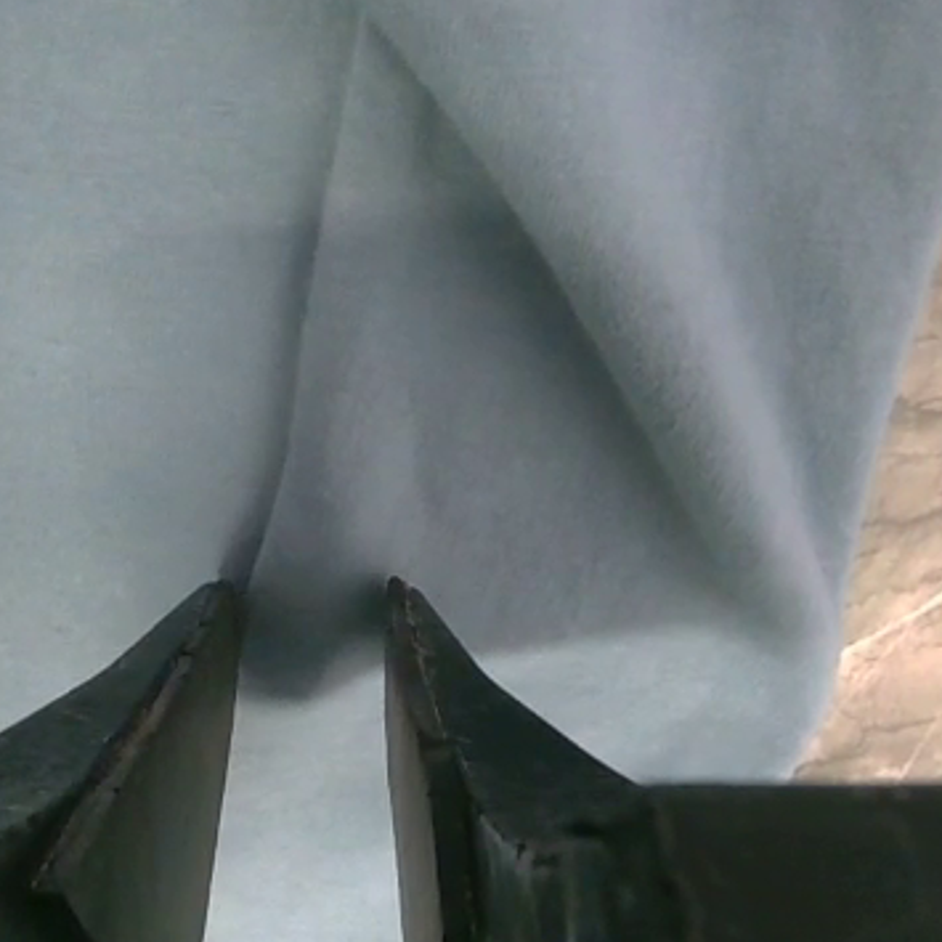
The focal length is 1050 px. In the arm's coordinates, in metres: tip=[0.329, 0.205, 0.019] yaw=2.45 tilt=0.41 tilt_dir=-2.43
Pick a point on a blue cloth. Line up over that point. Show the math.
Blue cloth: at (1, 248)
Where the gripper would land: (307, 598)
Gap right in the picture ~ -0.036 m
Gap up in the picture ~ 0.052 m
Picture right, in the arm's axes = (cos(yaw), sin(yaw)) = (cos(2.45), sin(2.45)) = (-0.770, 0.638)
Picture up, in the arm's axes = (-sin(yaw), cos(yaw)) = (-0.638, -0.770)
Move = gap right * picture right + gap up * picture up = -0.036 * (-0.770, 0.638) + 0.052 * (-0.638, -0.770) = (-0.005, -0.063) m
Goal = tip + move = (0.329, 0.205) + (-0.005, -0.063) = (0.324, 0.142) m
Length of the move = sqrt((-0.005)**2 + (-0.063)**2) = 0.063 m
Lined up before moving (within 0.02 m)? 0.063 >= 0.02, so no
